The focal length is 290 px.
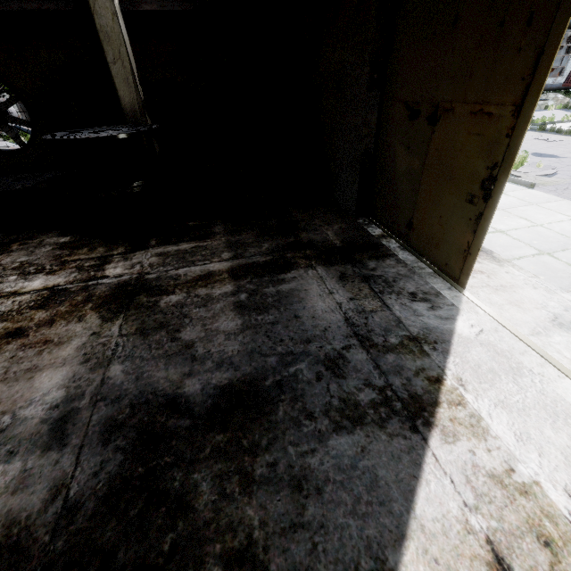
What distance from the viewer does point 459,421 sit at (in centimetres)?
240

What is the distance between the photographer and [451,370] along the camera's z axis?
111 inches

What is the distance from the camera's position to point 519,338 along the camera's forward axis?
121 inches

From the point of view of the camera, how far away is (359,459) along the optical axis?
2.20 meters

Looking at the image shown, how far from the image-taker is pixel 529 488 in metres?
1.99

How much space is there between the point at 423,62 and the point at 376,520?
200 inches

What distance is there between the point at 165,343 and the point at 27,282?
306 centimetres

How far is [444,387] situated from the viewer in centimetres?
266

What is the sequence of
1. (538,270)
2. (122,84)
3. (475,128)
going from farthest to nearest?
(122,84), (538,270), (475,128)

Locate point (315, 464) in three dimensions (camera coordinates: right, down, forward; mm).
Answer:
(228, 1366, 2180)

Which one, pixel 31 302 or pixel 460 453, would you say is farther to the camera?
pixel 31 302

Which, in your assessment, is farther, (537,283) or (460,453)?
(537,283)

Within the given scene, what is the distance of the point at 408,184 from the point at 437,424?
3588 mm

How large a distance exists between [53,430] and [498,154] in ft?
16.7

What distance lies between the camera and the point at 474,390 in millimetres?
2625

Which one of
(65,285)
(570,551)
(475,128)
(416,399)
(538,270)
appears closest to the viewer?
(570,551)

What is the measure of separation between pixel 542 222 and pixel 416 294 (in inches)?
194

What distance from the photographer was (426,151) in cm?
405

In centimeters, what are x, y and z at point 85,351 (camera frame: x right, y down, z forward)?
(-228, 75, 326)

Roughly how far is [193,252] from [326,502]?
4.19m

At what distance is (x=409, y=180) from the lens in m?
4.50

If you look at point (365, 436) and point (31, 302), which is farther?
point (31, 302)

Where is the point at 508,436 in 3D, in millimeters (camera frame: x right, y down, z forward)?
(1777, 1207, 2279)
